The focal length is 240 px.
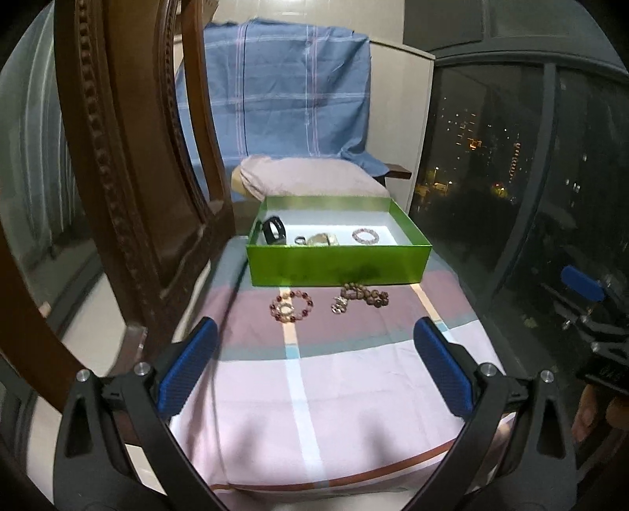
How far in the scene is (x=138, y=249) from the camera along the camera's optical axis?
0.529 ft

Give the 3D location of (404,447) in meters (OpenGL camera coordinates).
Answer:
(0.086, -0.189, -0.159)

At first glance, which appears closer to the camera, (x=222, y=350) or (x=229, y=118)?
(x=222, y=350)

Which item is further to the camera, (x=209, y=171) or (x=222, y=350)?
(x=209, y=171)

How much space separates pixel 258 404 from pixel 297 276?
0.191 m

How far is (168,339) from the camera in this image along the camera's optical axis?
18.2 centimetres

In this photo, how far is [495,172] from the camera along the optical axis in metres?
0.719

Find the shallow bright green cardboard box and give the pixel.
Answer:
(337, 263)

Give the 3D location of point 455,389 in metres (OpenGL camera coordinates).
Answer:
(0.050, -0.049, -0.064)

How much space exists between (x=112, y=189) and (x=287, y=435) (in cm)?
25.7

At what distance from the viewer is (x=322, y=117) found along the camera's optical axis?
3.278ft

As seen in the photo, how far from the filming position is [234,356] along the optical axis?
0.813ft

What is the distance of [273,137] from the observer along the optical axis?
3.261 feet

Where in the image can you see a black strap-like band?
(274, 231)

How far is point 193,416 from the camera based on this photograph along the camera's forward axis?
17.1cm

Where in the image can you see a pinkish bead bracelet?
(364, 236)

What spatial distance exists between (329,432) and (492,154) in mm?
1046

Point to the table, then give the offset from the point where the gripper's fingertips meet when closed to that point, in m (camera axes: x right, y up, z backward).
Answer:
(354, 393), offset (0.042, -0.116, -0.087)

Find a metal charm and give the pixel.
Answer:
(339,306)

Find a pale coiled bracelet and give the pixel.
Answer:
(323, 239)

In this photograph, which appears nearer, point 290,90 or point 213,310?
point 213,310

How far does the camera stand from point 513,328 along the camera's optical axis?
2.044ft

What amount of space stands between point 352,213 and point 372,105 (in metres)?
0.826
